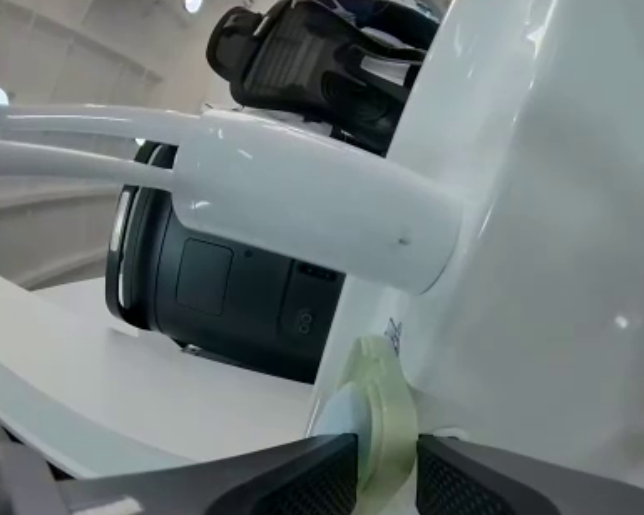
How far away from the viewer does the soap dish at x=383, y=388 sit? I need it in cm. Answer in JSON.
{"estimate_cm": 9.7}

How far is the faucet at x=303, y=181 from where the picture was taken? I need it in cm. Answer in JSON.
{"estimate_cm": 9.6}

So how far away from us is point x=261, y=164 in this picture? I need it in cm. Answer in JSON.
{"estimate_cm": 9.7}

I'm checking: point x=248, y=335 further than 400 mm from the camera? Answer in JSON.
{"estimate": true}

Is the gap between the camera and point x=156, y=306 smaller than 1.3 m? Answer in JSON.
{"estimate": true}

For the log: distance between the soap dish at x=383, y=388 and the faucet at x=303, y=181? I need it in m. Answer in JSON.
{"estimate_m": 0.090}

